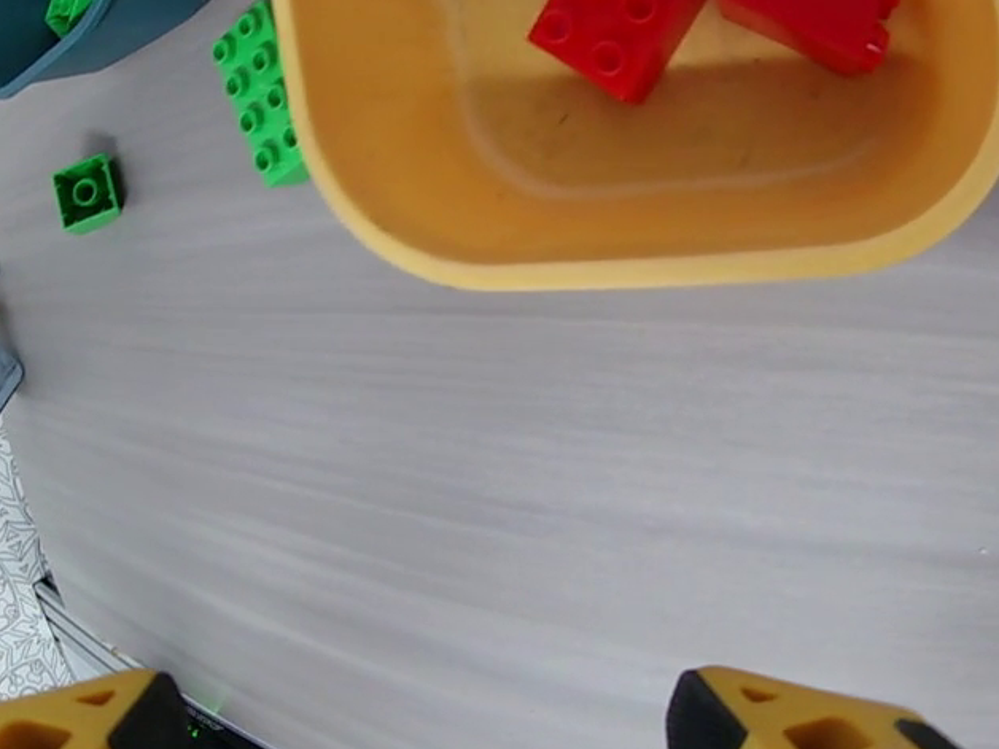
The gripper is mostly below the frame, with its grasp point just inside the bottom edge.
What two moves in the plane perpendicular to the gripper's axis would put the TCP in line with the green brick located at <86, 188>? 18 centimeters left / 4 centimeters up
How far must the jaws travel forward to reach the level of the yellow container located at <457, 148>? 14 centimeters
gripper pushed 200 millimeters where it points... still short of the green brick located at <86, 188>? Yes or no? yes
